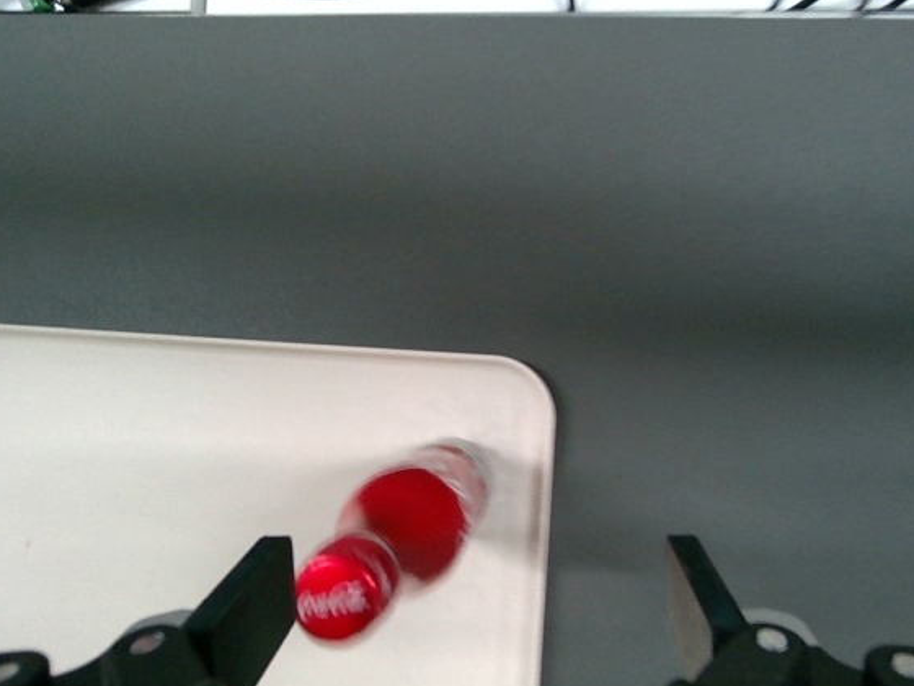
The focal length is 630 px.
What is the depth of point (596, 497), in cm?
36.6
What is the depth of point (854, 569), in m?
0.358
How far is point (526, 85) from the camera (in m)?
0.384
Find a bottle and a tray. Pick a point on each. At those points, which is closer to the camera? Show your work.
Bottle: at (403, 523), depth ~ 24.9 cm
Tray: at (142, 454), depth ~ 37.6 cm
Depths: 24.9 < 37.6
Answer: bottle
